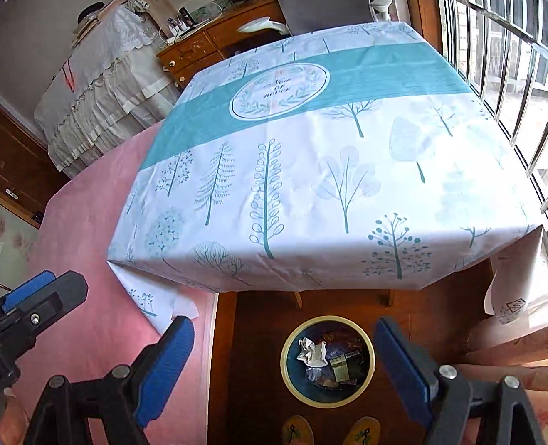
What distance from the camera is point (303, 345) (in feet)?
2.083

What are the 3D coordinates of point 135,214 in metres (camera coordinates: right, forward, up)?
(-0.257, 0.425, 0.021)

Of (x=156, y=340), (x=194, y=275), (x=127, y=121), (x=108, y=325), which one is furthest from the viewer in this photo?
(x=127, y=121)

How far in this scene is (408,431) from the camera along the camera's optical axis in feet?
1.707

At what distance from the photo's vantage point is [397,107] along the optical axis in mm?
308

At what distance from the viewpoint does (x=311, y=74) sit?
0.433 meters

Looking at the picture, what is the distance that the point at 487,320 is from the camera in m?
0.467

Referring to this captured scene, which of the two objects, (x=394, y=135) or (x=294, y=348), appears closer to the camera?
(x=394, y=135)

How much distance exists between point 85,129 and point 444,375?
2.199 metres

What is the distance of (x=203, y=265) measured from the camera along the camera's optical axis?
1.091 ft

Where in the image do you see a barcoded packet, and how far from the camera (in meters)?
(340, 365), 0.631 meters

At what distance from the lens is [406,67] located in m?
0.352

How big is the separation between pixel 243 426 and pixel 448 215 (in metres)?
0.974

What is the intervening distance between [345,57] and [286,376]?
0.754 m

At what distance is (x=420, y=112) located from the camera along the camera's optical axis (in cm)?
28.8

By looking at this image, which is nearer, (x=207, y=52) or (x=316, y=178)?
(x=316, y=178)

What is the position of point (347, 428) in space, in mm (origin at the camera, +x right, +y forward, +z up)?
(240, 606, -670)

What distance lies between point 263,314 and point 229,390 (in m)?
0.329
